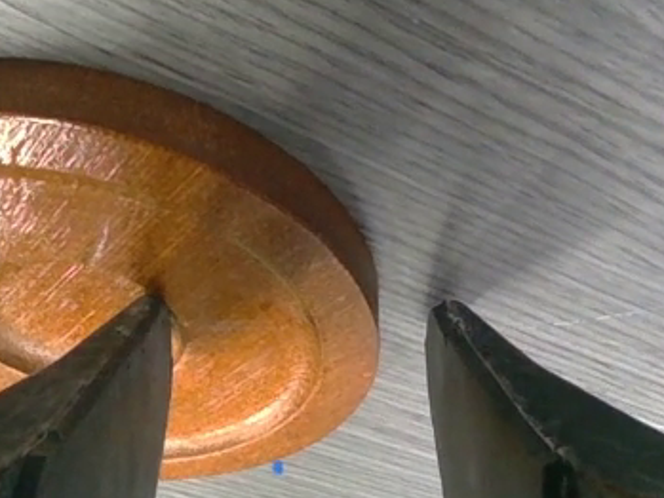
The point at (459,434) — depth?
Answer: 4 inches
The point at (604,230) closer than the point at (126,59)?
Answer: no
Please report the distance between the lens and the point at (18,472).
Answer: 3 inches
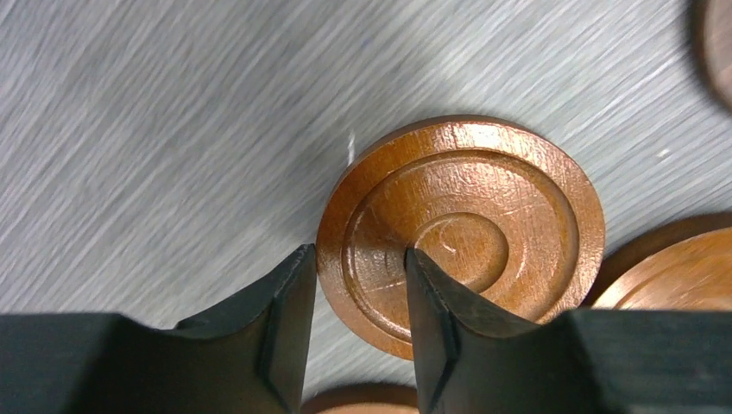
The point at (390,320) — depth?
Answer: 6 inches
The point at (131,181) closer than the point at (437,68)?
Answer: no
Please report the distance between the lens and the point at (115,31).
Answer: 5 inches
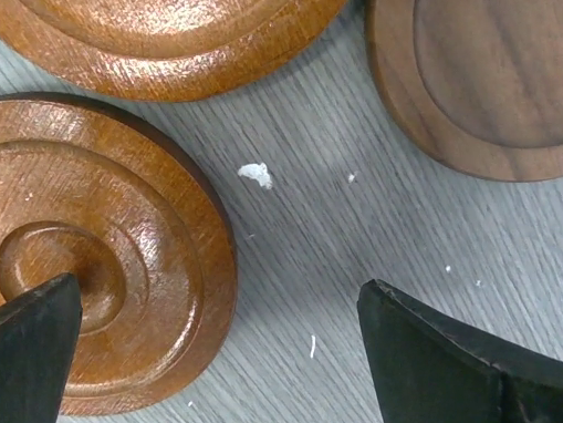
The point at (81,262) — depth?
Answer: 5 inches
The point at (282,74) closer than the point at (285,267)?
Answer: yes
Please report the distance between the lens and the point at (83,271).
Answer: 6 inches
